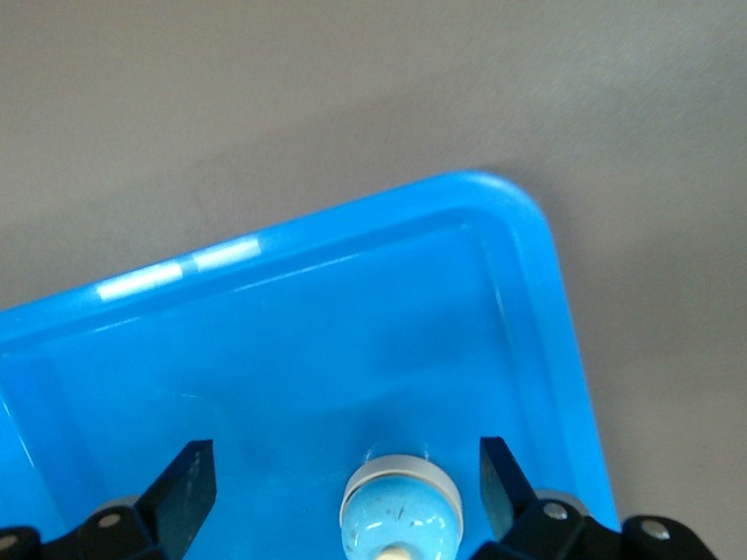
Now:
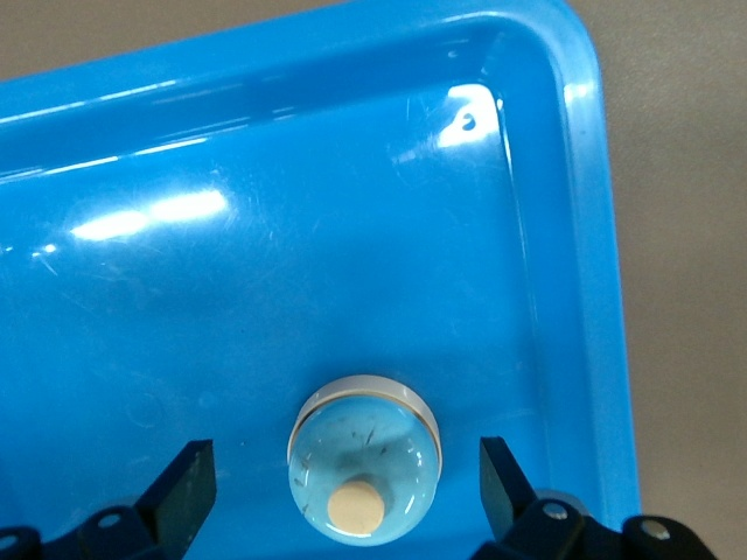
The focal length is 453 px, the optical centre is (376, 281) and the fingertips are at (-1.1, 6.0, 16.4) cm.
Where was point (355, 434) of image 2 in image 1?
[389, 511]
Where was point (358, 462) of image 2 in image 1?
[393, 533]
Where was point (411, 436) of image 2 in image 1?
[433, 508]
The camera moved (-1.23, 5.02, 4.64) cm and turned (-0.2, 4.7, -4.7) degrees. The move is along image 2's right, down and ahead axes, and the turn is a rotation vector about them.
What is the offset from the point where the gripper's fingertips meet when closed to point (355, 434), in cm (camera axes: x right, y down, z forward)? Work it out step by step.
Match in image 1: (389, 511)
Lens distortion: small
Corrected for the turn = (389, 511) rotated by (0.2, -4.7, 4.7) degrees = (333, 508)
Parallax in y = 508 - 434 = 74 px
Pixels from centre = 508 - 281 = 227 px
Depth = (focal length * move down - pixels from centre * move ahead) / parallax = (453 * 5.02 - 227 * 4.64) / 74 = (2274.06 - 1053.28) / 74 = 1220.78 / 74 = 16.5 cm
Right of the camera = (x - centre x) * depth / focal length = (355 - 376) * 16.5 / 453 = -0.8 cm
Down from the camera = (y - centre y) * depth / focal length = (434 - 281) * 16.5 / 453 = 5.6 cm
Offset = (right, down, depth) - fingertips = (-0.8, 5.6, 16.5) - (-1.1, 6.0, 16.4) = (0.3, -0.4, 0.1) cm
Between the fingers? yes
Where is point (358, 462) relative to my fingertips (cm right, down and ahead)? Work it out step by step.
Match in image 1: (393, 533)
Lens distortion: small
Corrected for the turn = (393, 533) rotated by (0.2, -4.7, 4.7) degrees = (335, 530)
Parallax in y = 530 - 462 = 68 px
Pixels from centre = 530 - 281 = 249 px
Depth = (focal length * move down - pixels from centre * move ahead) / parallax = (453 * 5.02 - 249 * 4.64) / 68 = (2274.06 - 1155.36) / 68 = 1118.7 / 68 = 16.5 cm
Right of the camera = (x - centre x) * depth / focal length = (358 - 376) * 16.5 / 453 = -0.7 cm
Down from the camera = (y - centre y) * depth / focal length = (462 - 281) * 16.5 / 453 = 6.6 cm
Offset = (right, down, depth) - fingertips = (-0.7, 6.6, 16.5) - (-1.1, 6.0, 16.4) = (0.4, 0.6, 0.1) cm
Between the fingers? yes
